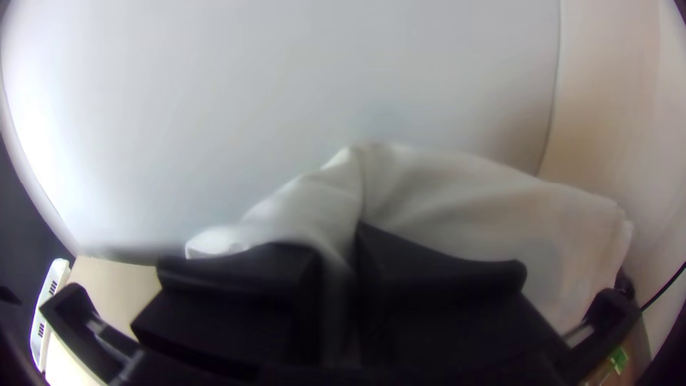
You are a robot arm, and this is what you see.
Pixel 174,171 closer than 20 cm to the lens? No.
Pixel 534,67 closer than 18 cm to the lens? No.
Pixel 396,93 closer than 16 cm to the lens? No.
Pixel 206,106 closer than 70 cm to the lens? Yes.
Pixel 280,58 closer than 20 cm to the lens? No.
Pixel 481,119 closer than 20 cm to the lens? No.
